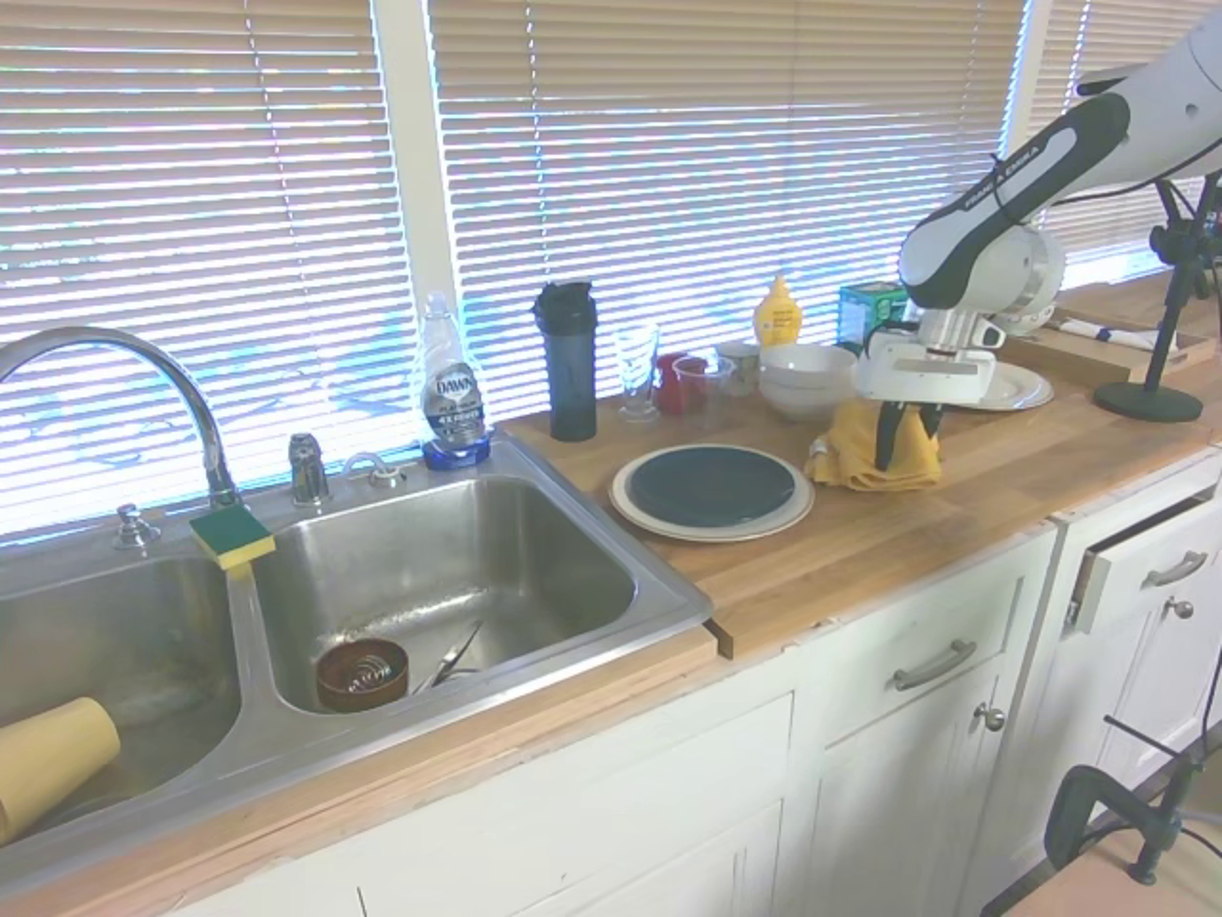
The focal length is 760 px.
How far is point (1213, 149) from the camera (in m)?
0.617
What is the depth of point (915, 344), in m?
0.919
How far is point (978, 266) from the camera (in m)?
0.765
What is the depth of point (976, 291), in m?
0.786
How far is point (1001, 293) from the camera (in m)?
0.794
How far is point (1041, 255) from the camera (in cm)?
78.9
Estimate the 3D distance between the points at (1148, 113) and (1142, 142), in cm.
2.2
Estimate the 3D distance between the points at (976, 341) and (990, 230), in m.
0.225
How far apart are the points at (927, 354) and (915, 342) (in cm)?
2.4
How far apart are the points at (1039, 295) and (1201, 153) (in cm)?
20.0
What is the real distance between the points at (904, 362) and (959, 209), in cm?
21.4
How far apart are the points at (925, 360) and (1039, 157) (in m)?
0.295
